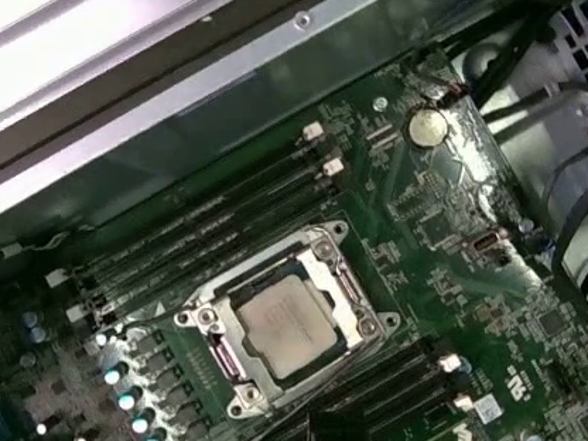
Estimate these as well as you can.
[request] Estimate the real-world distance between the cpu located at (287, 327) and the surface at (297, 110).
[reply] Approx. 112 mm.
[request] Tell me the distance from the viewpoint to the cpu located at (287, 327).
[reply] Approx. 287 mm.
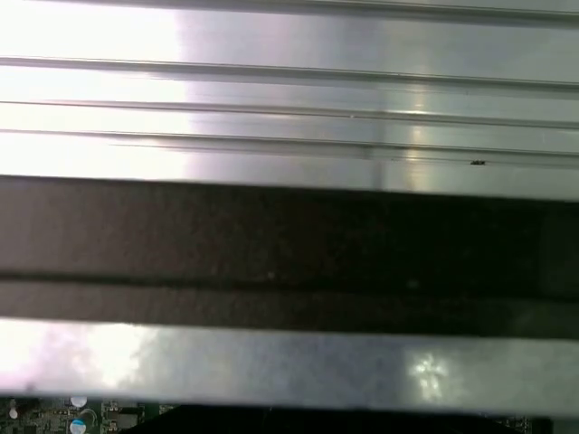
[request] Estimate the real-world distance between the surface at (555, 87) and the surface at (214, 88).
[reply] Approx. 195 mm.
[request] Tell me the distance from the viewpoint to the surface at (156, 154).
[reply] Approx. 206 mm.
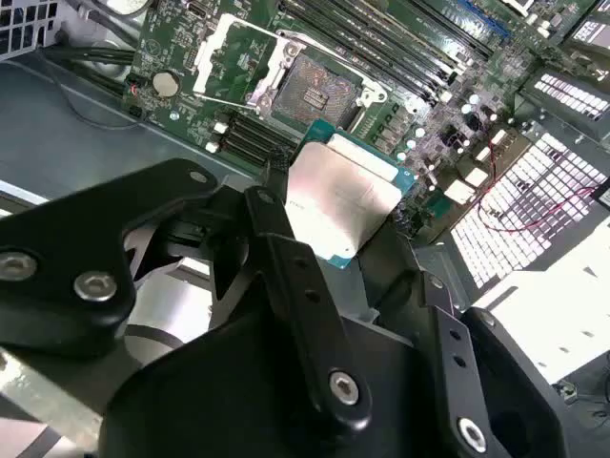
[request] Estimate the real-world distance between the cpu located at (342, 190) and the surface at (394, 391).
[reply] Approx. 82 mm.
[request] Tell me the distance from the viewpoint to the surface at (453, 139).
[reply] Approx. 328 mm.
